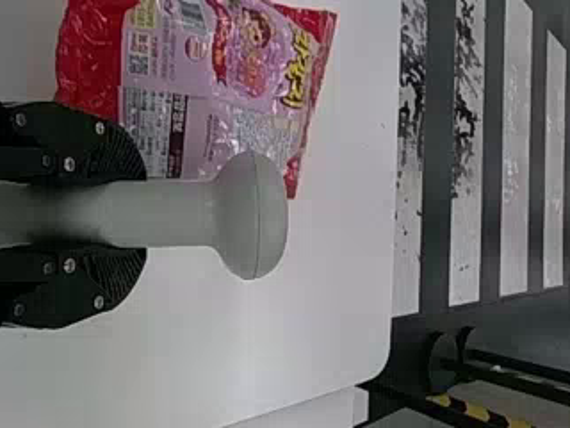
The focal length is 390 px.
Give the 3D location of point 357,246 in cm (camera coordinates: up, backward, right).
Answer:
(-3.9, -46.9, 8.6)

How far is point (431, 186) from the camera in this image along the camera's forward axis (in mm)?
2109

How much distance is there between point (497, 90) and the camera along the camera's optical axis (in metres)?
2.718

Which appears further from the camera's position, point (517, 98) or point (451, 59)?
point (517, 98)

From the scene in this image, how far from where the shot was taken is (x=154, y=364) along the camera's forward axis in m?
0.302

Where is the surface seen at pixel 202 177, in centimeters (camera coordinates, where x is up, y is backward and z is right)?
(2.6, -27.2, -5.9)

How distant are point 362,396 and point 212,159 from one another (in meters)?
1.717

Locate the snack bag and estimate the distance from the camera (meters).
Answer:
(196, 81), 0.248 meters

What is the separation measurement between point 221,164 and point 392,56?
35.6 centimetres

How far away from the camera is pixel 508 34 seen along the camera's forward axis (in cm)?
285.4

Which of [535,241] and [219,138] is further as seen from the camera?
[535,241]

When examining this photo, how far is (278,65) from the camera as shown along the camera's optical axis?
0.305 m

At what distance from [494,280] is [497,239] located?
11.10 inches

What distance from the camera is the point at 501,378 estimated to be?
6.141 ft

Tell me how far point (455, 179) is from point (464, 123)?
364 millimetres

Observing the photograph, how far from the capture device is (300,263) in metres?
0.407

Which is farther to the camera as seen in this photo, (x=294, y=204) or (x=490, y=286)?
(x=490, y=286)

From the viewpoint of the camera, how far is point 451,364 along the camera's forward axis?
6.741ft

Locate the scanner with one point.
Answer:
(250, 214)
